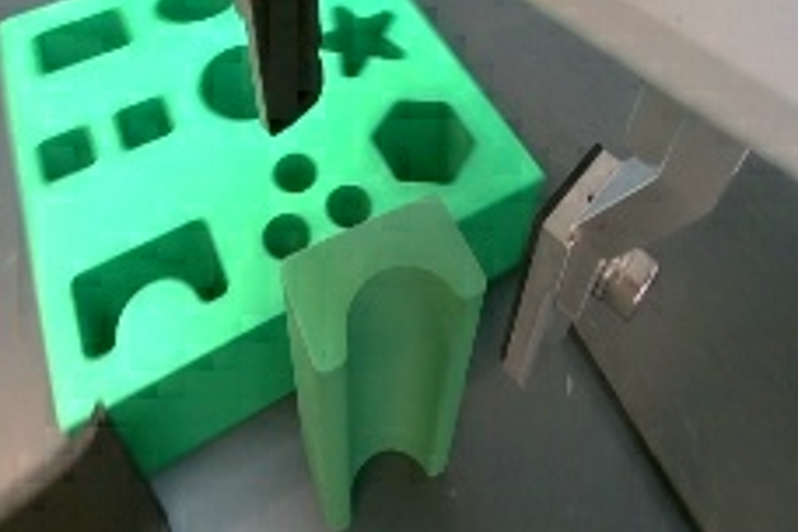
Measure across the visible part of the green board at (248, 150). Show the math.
True size ≈ 22.7 cm
Opposite edges: (34, 272), (439, 42)
Size in the image = √((439 − 34)² + (272 − 42)²) = 466 px
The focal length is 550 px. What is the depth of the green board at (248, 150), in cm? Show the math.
Depth = focal length × true size / size in the image = 550 × 22.7 / 466 = 26.8 cm
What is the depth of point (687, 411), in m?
0.239
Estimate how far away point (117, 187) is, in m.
0.259
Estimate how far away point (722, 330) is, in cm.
23.3
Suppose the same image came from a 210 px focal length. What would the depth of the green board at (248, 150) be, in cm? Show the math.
Depth = focal length × true size / size in the image = 210 × 22.7 / 466 = 10.2 cm
